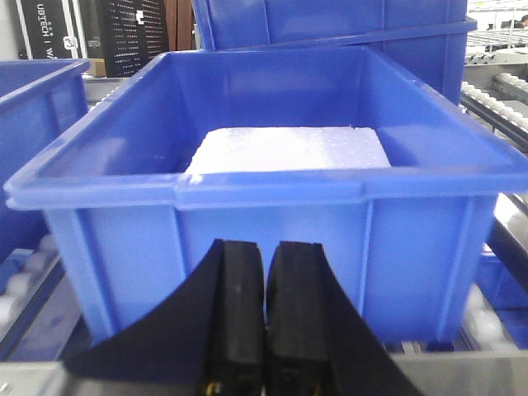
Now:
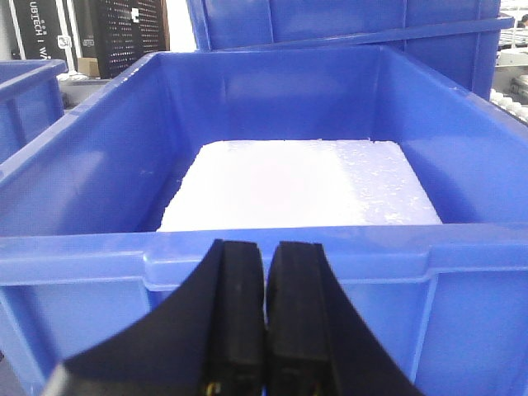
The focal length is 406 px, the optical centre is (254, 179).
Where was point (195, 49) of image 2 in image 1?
[200, 50]
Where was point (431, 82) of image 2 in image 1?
[396, 76]
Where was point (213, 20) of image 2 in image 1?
[217, 23]
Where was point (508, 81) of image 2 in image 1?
[489, 78]
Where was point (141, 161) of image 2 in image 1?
[157, 144]
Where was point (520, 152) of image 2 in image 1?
[449, 126]
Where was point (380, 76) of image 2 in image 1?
[362, 72]
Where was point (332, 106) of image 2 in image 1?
[321, 99]
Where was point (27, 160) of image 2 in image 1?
[81, 132]
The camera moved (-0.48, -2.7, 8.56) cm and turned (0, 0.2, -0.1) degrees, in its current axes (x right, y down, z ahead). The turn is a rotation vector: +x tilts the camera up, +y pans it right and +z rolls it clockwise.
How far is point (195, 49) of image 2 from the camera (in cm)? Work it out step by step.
Same point in image 1: (200, 50)
Lens distortion: small
With the camera's turn undone = (200, 50) rotated by (0, -0.2, 0.1) degrees = (199, 50)
Shift in x = 199 - 195 = 4 px, too small to triangulate
Depth by eye ≈ 61.5 cm
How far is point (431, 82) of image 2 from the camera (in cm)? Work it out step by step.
Same point in image 1: (396, 76)
Lens distortion: small
With the camera's turn undone = (396, 76) rotated by (0, -0.2, 0.1) degrees = (395, 76)
Shift in x = 395 - 431 = -36 px
Pixels from centre = 395 - 254 = 141 px
Depth = (focal length * move right - pixels from centre * move ahead) / shift = (406 * (-0.48) - 141 * 8.56) / (-36) = (-194.88 - 1206.96) / (-36) = -1401.84 / (-36) = 38.9 cm
